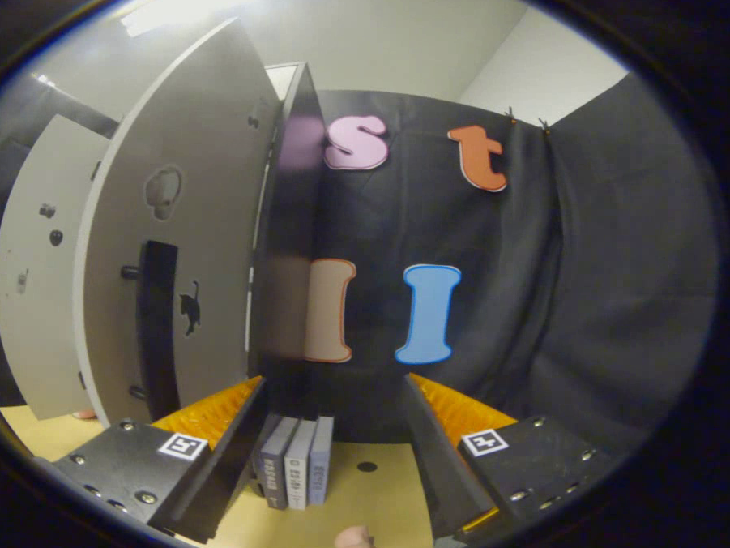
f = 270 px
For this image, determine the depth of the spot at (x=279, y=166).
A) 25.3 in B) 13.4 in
B) 13.4 in
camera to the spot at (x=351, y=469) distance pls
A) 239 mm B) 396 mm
B) 396 mm
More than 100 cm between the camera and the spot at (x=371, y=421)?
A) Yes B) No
B) No
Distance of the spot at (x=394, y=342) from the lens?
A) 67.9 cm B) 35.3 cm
A) 67.9 cm
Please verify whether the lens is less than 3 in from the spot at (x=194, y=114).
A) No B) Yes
A) No
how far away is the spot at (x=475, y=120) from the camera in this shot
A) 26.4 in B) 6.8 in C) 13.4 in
A) 26.4 in
